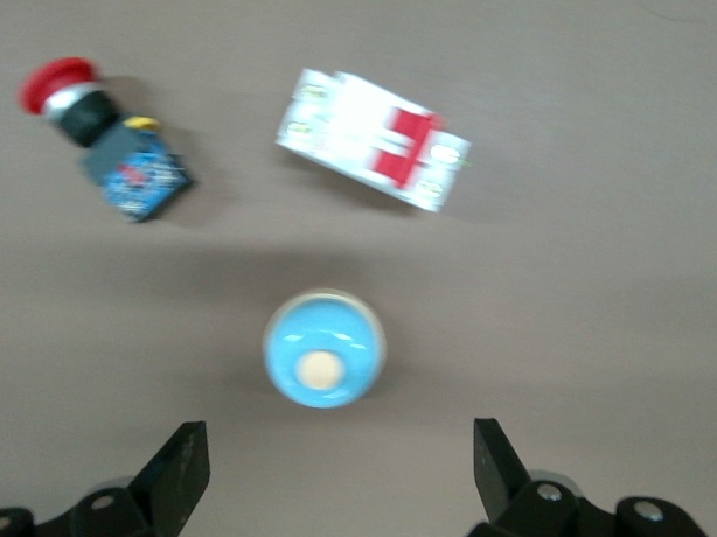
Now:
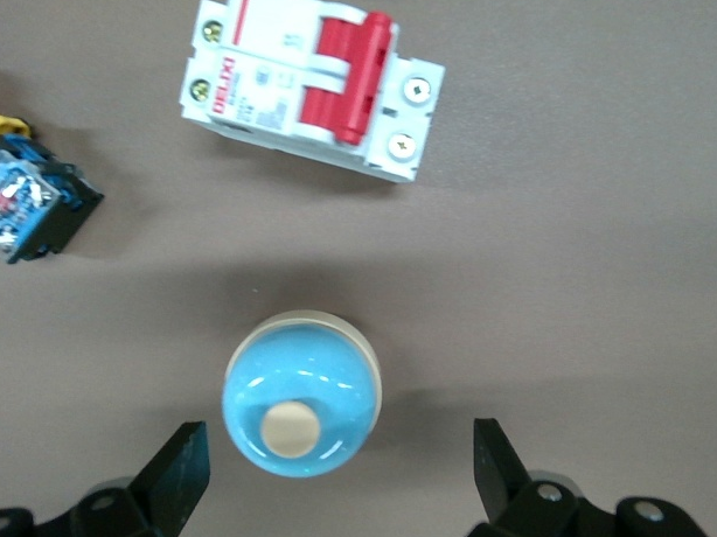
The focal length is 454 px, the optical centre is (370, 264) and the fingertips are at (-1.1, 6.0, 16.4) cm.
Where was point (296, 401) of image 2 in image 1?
[324, 351]
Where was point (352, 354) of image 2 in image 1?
[366, 325]
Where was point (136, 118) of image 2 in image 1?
[231, 129]
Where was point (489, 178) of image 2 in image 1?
[484, 213]
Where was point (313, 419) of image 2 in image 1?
[335, 365]
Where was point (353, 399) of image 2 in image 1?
[363, 357]
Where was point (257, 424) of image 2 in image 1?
[292, 363]
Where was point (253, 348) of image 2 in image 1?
[292, 312]
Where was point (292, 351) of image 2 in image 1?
[322, 318]
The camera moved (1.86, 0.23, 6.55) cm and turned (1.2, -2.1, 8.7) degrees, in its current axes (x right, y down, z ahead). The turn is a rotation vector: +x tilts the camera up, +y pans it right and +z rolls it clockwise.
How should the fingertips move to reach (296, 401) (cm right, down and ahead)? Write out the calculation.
Same point in image 1: (324, 351)
Lens distortion: small
With the camera's turn undone = (324, 351) rotated by (-1.2, 2.1, -8.7) degrees = (355, 365)
Disparity in x = 355 - 296 = 59 px
Pixels from centre = 355 - 370 = -15 px
Depth = (focal length * move right - pixels from centre * move ahead) / disparity = (454 * 1.86 - (-15) * 6.55) / 59 = (844.44 - (-98.25)) / 59 = 942.69 / 59 = 16.0 cm
Right of the camera = (x - centre x) * depth / focal length = (296 - 370) * 16.0 / 454 = -2.6 cm
Down from the camera = (y - centre y) * depth / focal length = (401 - 264) * 16.0 / 454 = 4.8 cm
Offset = (right, down, depth) - fingertips = (-2.6, 4.8, 16.0) - (-1.1, 6.0, 16.4) = (-1.5, -1.2, -0.4) cm
Between the fingers? maybe
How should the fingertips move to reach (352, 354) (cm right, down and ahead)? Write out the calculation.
Same point in image 1: (366, 325)
Lens distortion: small
With the camera's turn undone = (366, 325) rotated by (-1.2, 2.1, -8.7) degrees = (393, 333)
Disparity in x = 393 - 352 = 41 px
Pixels from centre = 393 - 370 = 23 px
Depth = (focal length * move right - pixels from centre * move ahead) / disparity = (454 * 1.86 - 23 * 6.55) / 41 = (844.44 - 150.65) / 41 = 693.79 / 41 = 16.9 cm
Right of the camera = (x - centre x) * depth / focal length = (352 - 370) * 16.9 / 454 = -0.7 cm
Down from the camera = (y - centre y) * depth / focal length = (354 - 264) * 16.9 / 454 = 3.4 cm
Offset = (right, down, depth) - fingertips = (-0.7, 3.4, 16.9) - (-1.1, 6.0, 16.4) = (0.4, -2.6, 0.5) cm
Between the fingers? no
